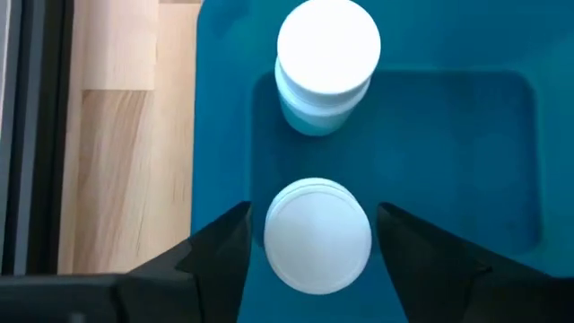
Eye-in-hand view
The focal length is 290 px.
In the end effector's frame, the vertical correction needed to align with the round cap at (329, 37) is 62mm up.
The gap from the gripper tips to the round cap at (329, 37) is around 63mm.
